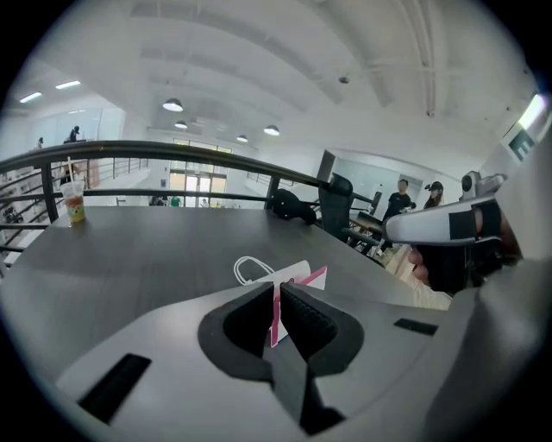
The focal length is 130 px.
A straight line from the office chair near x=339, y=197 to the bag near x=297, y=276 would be 117 centimetres long.
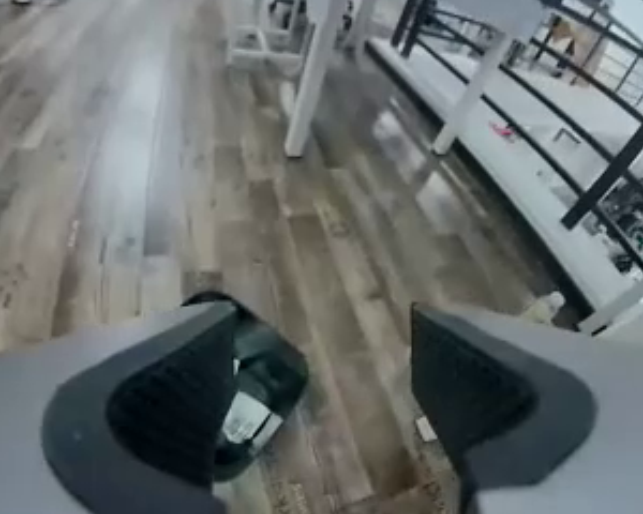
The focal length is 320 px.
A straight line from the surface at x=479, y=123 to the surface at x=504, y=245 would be 73 centimetres long.
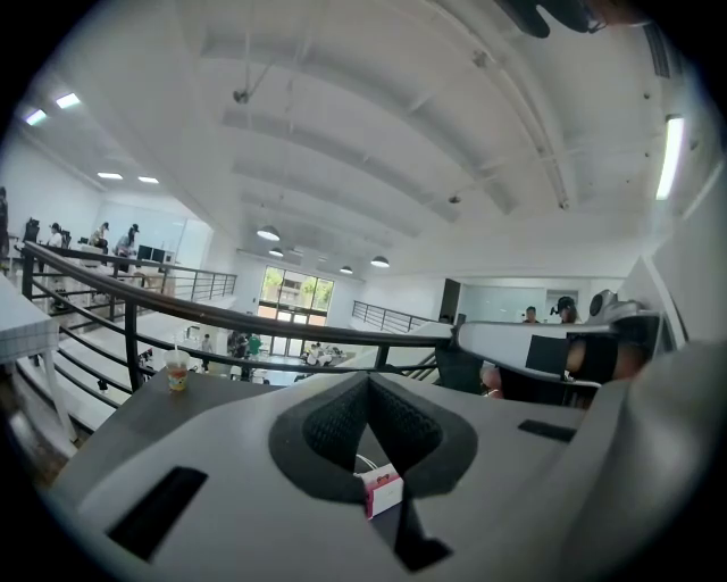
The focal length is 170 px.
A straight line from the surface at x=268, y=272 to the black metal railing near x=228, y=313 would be 660 centimetres long.
